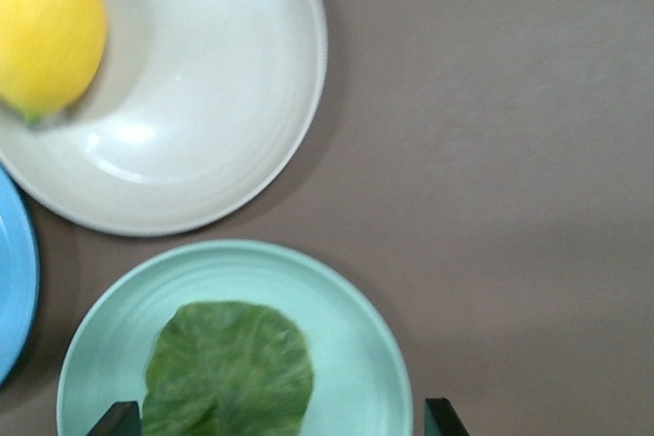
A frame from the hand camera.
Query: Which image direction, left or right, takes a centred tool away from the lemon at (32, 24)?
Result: right
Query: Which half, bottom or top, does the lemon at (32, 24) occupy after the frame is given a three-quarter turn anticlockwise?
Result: top
